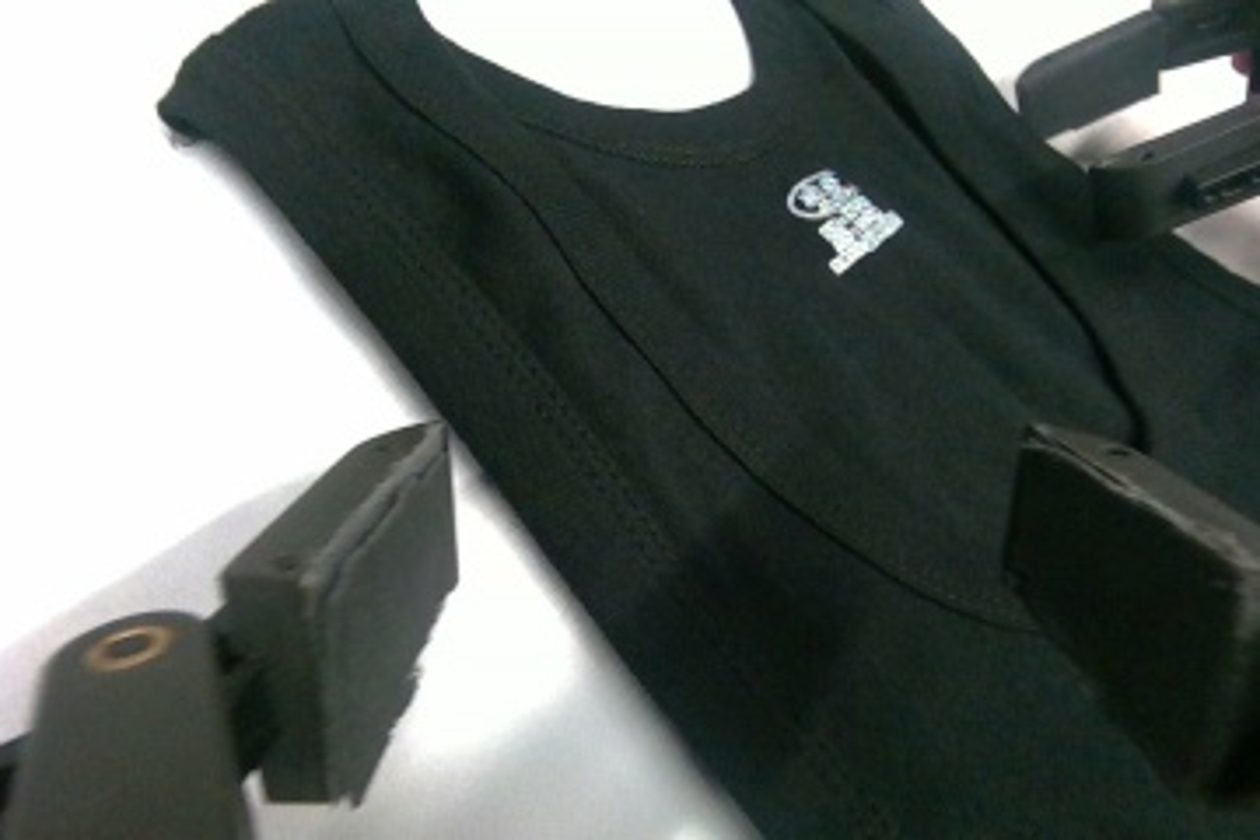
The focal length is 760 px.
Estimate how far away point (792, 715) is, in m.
0.109
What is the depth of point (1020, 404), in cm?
16.6
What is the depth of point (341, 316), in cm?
11.7
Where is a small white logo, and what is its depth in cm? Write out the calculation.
Location: (845, 218)
Opposite edges: (816, 176), (870, 249)
Size in the image = sqrt((870 - 816)^2 + (249 - 176)^2) = 91 px
Physical size ≈ 2.2 cm
Distance = focal length * physical size / size in the image = 760 * 2.2 / 91 = 18.4 cm
